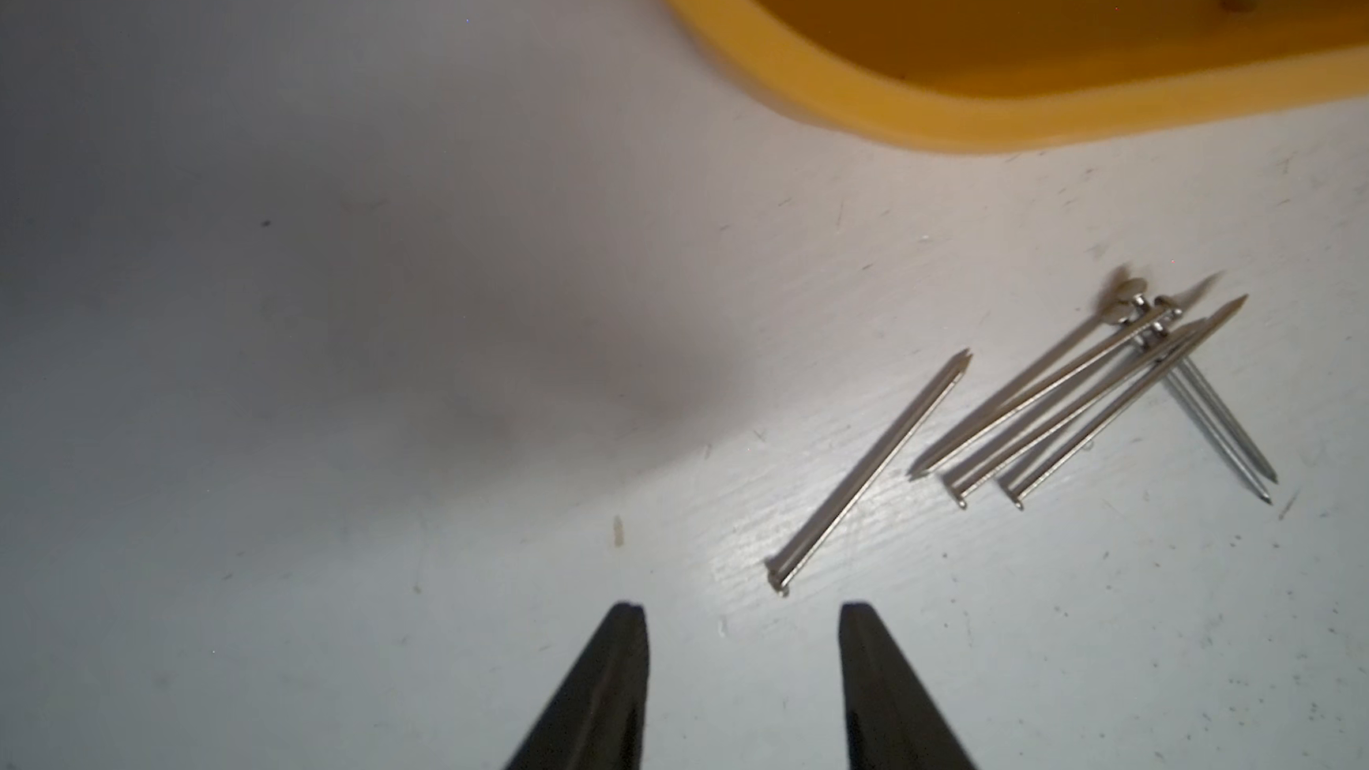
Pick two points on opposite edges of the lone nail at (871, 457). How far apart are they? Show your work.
Physical span ~ 7.5 cm
Opposite edges: (770, 582), (959, 351)
Span in pixels = sqrt((959 - 770)**2 + (582 - 351)**2) = 298 px
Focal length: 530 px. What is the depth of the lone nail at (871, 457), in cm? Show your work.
Depth = focal length * physical span / span in pixels = 530 * 7.5 / 298 = 13.3 cm
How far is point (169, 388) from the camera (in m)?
0.119
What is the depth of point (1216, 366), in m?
0.142
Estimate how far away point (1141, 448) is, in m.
0.145
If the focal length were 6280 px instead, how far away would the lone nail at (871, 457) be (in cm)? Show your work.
Depth = focal length * physical span / span in pixels = 6280 * 7.5 / 298 = 158.1 cm
